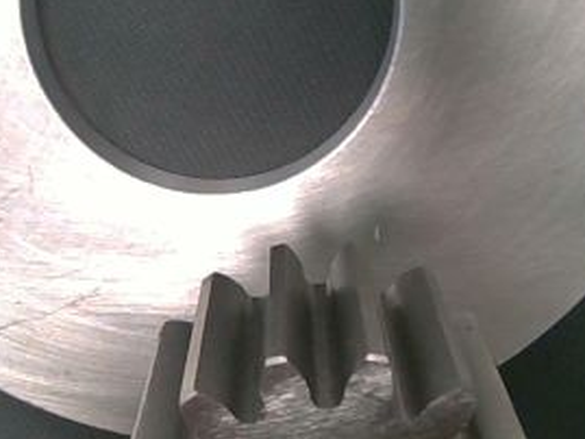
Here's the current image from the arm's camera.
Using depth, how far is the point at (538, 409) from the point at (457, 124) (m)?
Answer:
0.052m.
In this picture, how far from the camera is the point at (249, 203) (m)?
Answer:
0.121m.
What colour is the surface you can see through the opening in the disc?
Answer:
Dark grey
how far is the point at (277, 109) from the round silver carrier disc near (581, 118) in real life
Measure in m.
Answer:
0.041m.
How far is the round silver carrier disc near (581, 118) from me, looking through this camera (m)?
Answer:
0.117m.
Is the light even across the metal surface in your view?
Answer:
No, there's bright glare on the left.
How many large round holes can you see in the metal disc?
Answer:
There is one large round hole in the disc.
